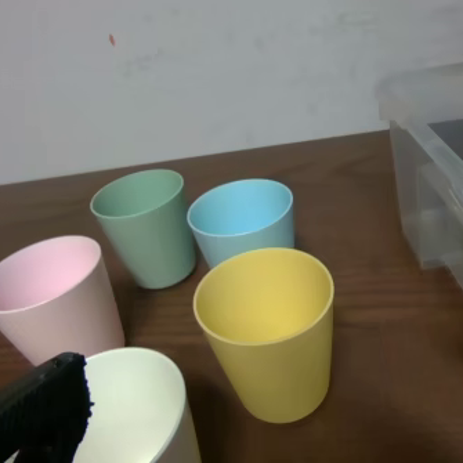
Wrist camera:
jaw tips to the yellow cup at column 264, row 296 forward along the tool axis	162 millimetres
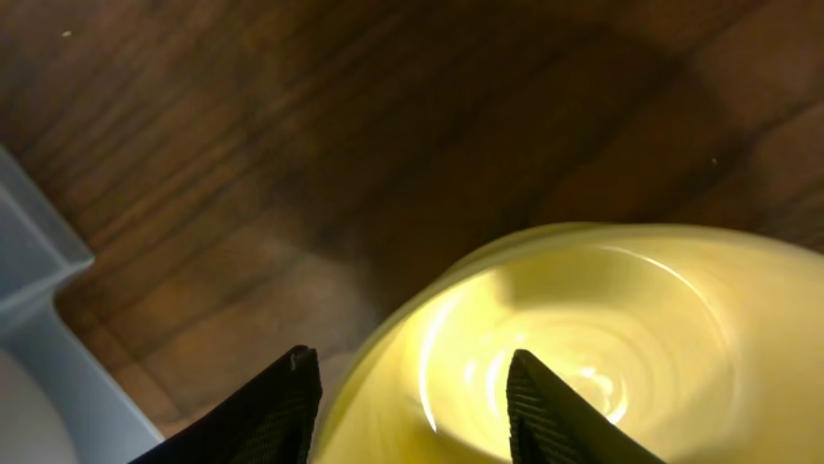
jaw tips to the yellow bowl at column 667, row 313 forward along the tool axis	17 millimetres
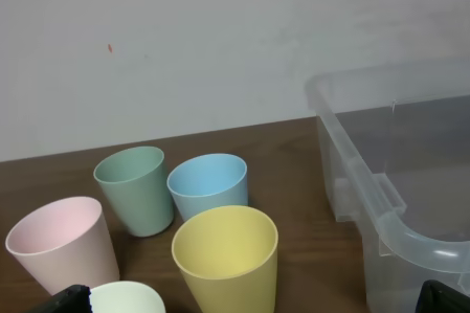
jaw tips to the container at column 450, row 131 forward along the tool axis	310 millimetres
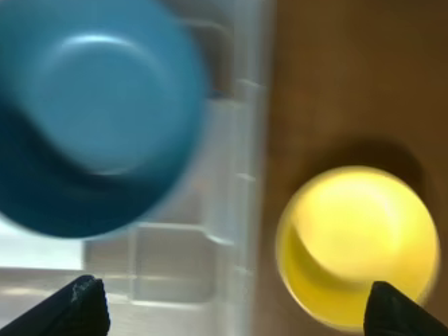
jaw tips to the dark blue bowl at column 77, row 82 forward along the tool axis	261 millimetres
